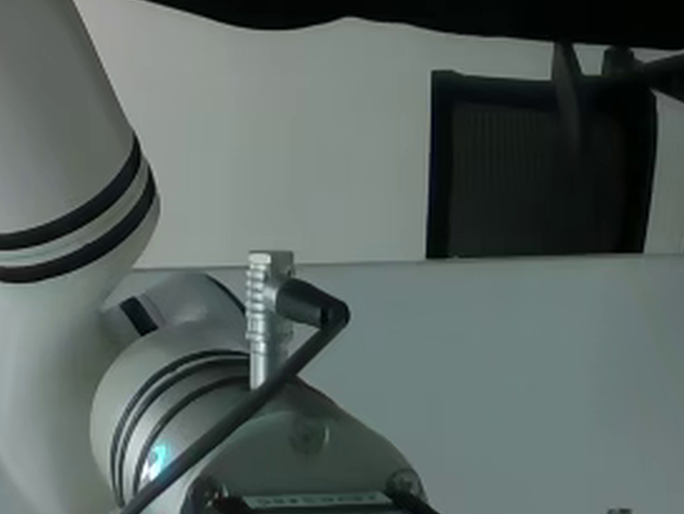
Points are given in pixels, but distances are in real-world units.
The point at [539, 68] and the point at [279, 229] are 0.48 m apart.
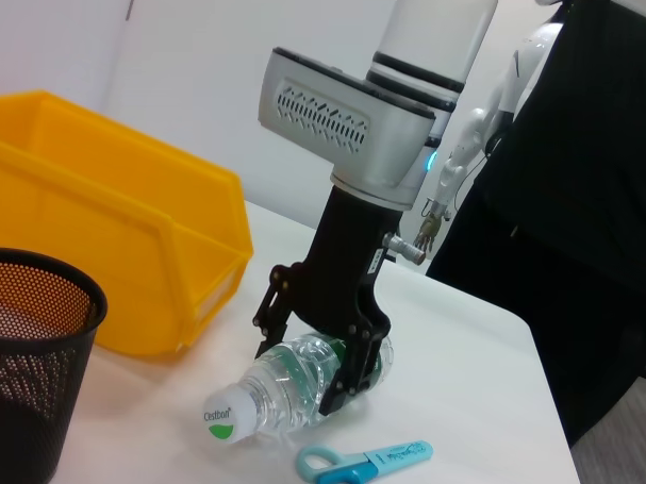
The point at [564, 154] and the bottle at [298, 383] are 0.65 m apart.
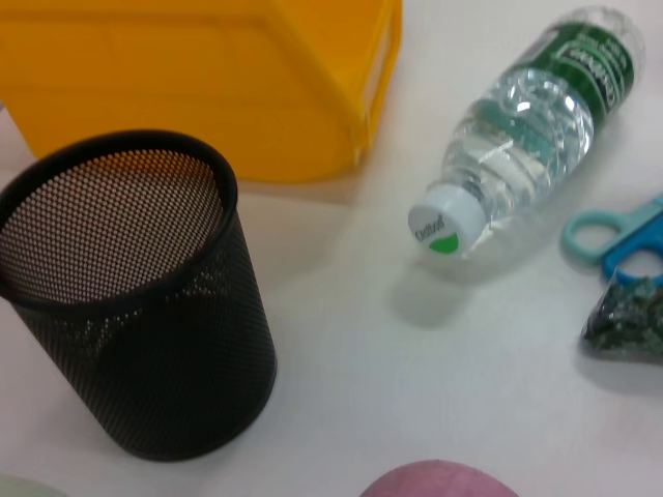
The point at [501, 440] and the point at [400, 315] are 0.07 m apart.
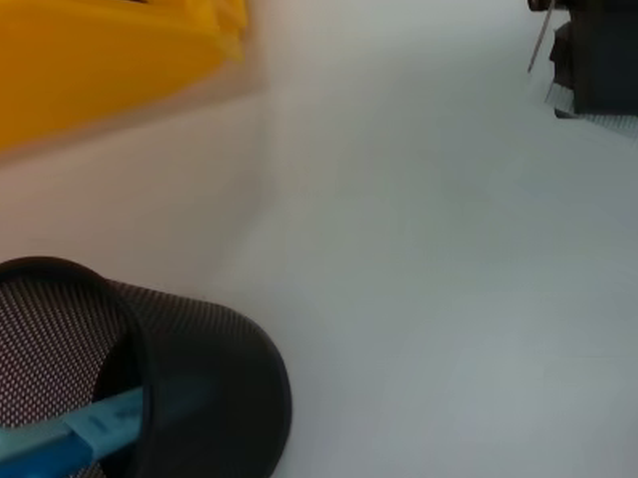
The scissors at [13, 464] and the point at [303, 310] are 0.12 m apart.
